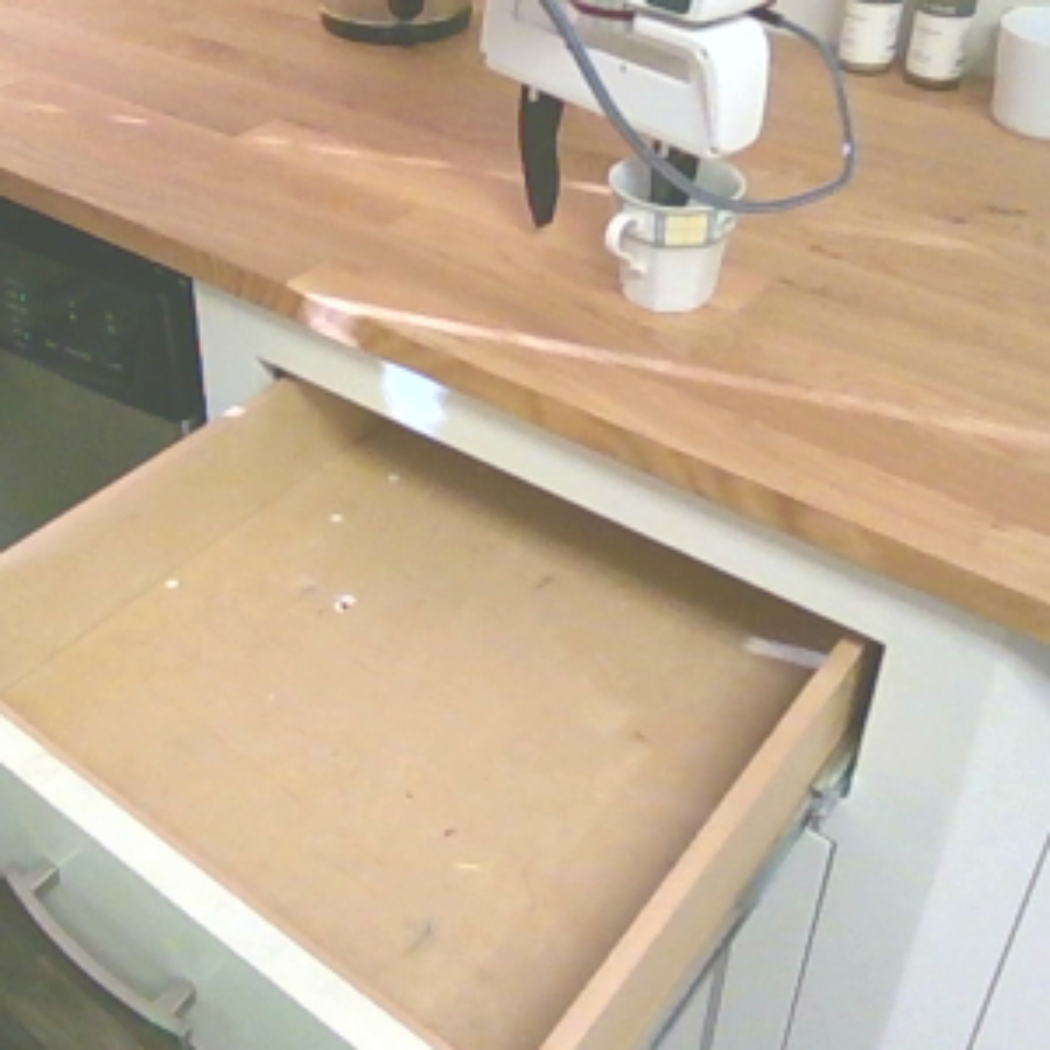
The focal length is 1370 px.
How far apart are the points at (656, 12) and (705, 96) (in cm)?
5.3
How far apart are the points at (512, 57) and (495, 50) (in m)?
0.016
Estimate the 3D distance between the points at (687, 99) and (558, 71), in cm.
10.0
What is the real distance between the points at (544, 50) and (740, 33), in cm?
13.9
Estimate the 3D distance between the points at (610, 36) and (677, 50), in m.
0.049
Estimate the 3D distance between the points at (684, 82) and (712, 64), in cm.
2.9
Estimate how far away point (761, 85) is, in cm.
75.5
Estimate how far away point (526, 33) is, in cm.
84.7
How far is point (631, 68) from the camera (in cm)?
79.0
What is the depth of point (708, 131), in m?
0.760
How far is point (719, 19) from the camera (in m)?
0.738
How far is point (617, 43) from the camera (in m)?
0.795
